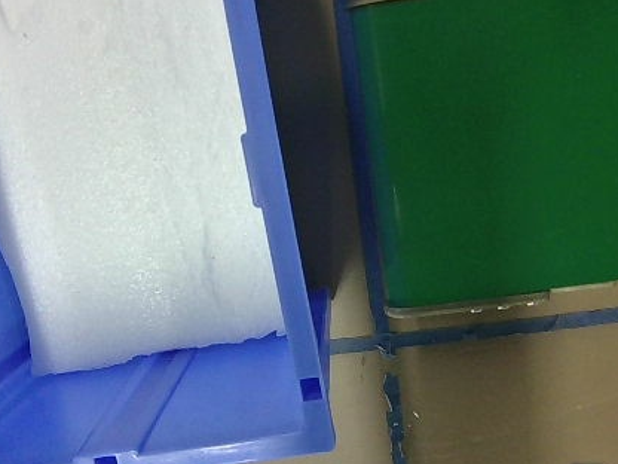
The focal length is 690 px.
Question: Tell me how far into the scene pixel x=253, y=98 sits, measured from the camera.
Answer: 26.8 centimetres.

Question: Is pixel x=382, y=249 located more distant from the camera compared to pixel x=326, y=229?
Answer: No.

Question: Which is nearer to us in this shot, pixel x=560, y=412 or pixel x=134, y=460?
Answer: Pixel x=134, y=460.

